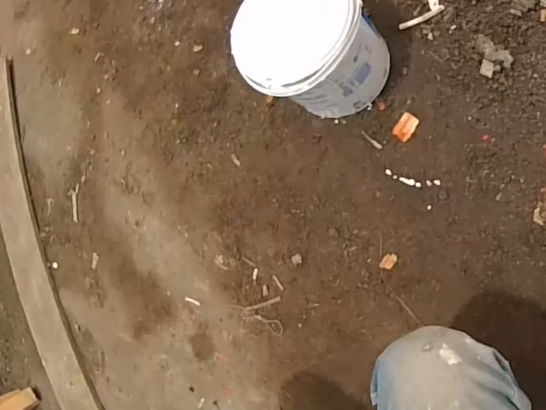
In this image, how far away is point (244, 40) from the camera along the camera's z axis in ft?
2.027

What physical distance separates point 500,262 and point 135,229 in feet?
2.273

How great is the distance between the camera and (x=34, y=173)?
1.124 meters

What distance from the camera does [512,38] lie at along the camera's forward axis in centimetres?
62.3

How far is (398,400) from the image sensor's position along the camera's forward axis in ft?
1.327

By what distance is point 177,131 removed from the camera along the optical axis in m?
0.910

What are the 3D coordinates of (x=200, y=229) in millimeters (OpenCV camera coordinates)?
(-138, 46, 876)

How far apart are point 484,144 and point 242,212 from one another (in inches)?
16.79

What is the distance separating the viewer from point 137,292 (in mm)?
943

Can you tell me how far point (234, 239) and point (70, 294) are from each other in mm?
485

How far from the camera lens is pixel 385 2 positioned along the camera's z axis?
0.727 metres

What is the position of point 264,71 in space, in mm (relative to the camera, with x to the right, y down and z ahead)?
(-16, -172, 600)

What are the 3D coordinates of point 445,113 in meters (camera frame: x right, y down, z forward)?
(0.264, -0.141, 0.681)

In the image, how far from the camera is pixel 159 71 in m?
0.937

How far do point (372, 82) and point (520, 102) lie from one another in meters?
0.229

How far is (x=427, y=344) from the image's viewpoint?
41.3 centimetres
